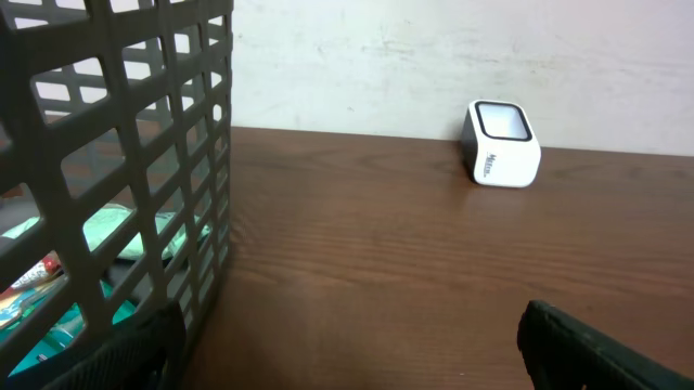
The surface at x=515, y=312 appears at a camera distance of 12.2 inches.
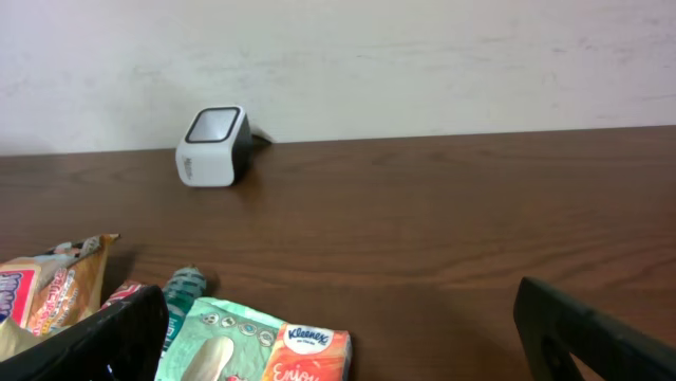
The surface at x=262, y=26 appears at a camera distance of 20.6 inches.
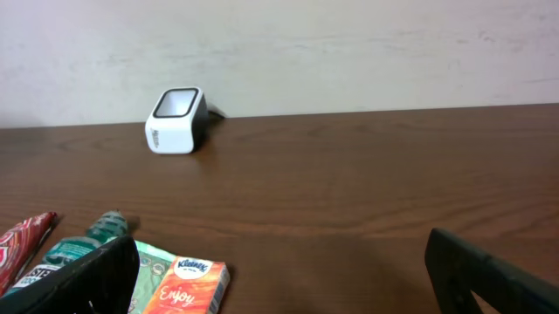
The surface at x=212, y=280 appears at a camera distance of 9.7 inches.
